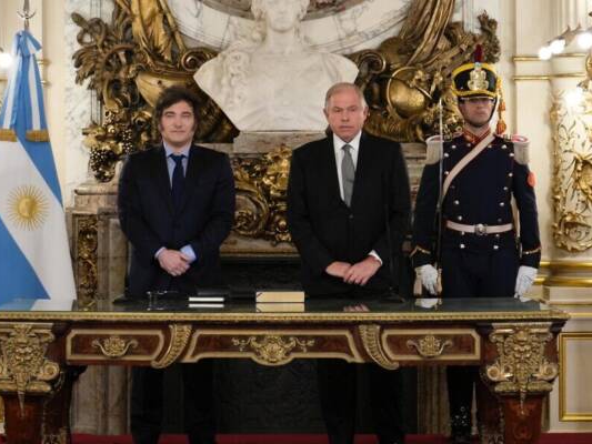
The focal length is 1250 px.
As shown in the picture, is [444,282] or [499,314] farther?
[444,282]

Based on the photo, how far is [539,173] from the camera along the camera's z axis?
6287mm

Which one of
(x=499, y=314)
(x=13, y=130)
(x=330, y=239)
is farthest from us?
(x=13, y=130)

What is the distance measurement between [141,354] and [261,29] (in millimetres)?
2622

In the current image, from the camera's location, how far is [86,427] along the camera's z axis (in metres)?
6.30

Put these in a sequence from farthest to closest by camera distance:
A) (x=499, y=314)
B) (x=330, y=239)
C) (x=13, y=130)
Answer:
(x=13, y=130) → (x=330, y=239) → (x=499, y=314)

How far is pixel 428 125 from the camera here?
6327mm

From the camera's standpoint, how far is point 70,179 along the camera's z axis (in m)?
6.46

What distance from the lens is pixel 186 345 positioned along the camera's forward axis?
13.6 feet

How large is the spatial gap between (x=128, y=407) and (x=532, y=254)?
224 cm

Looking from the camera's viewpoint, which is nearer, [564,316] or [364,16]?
[564,316]

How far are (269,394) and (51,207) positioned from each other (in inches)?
59.0

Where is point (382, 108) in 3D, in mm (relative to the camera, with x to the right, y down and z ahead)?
(440, -579, 6390)

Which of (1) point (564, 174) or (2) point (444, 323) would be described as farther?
(1) point (564, 174)

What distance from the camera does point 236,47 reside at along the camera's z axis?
633cm

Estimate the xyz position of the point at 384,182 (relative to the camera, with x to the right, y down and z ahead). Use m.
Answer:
(0.34, -0.15, 4.88)

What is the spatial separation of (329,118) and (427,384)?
2.00m

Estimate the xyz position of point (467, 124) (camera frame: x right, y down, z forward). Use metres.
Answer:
(0.73, -0.41, 5.38)

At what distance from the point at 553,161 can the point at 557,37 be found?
62cm

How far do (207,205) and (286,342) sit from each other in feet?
3.42

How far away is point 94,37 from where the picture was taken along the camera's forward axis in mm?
6375

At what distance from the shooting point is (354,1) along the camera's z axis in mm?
6448

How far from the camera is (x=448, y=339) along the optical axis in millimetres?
4164
